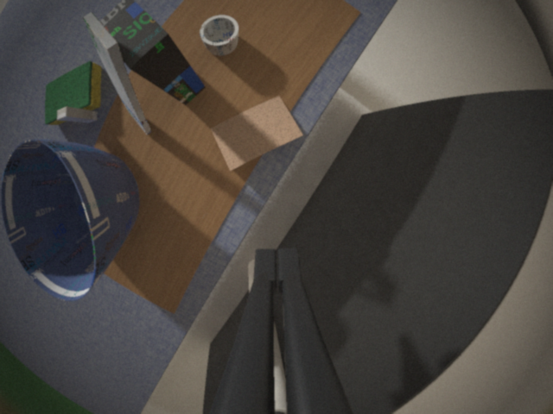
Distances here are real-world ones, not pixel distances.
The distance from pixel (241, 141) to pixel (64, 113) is 8.3 inches.
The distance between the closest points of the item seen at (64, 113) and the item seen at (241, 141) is 6.4 inches.
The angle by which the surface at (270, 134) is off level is 21 deg.
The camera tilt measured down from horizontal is 73 deg.
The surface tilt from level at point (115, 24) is 0 deg.
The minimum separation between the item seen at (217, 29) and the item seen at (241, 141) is 2.9 inches.
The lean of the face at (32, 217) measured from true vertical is 7 deg.
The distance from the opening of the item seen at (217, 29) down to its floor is 1.0 inches.
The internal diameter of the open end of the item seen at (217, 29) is 1.3 inches.
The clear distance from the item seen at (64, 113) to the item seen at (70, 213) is 1.2 inches.
